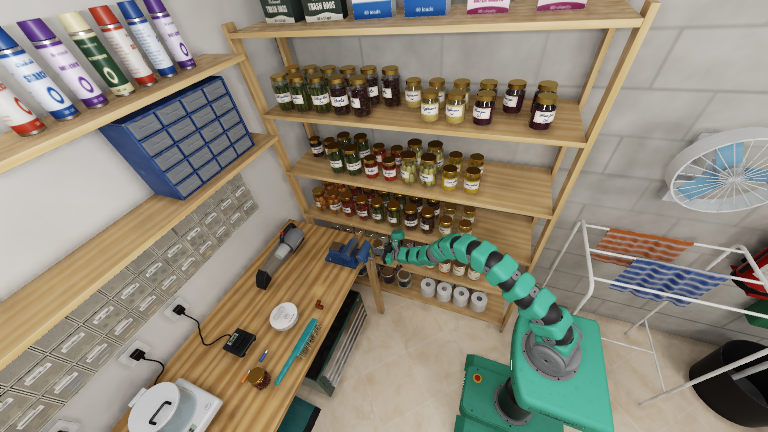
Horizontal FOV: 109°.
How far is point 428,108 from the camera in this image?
110.4 cm

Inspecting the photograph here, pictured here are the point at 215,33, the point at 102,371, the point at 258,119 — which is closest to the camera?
the point at 102,371

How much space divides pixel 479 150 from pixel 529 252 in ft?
1.994

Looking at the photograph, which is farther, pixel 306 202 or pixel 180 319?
pixel 306 202

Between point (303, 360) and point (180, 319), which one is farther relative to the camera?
point (180, 319)

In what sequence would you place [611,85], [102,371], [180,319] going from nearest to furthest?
[611,85] < [102,371] < [180,319]

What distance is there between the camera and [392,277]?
219.5cm

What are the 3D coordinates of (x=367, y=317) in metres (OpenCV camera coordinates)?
(-0.132, 0.810, 2.200)

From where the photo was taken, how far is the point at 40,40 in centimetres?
66.3

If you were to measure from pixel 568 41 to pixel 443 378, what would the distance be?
6.379 ft

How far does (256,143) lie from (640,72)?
158.4 cm

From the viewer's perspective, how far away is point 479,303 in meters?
1.958

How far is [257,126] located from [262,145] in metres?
0.287

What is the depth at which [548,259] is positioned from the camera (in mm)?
1837

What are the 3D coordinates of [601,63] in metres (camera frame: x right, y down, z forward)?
(0.795, -0.558, 1.008)

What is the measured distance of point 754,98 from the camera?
96.9cm

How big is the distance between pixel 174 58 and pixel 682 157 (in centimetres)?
184.1

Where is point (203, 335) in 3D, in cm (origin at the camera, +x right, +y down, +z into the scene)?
(-84.8, 56.1, 129.6)

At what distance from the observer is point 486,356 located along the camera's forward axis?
6.271 ft

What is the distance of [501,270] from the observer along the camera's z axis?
0.910m

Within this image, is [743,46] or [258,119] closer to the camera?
[743,46]

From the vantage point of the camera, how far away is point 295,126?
1747 millimetres

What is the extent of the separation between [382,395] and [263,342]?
0.987 meters
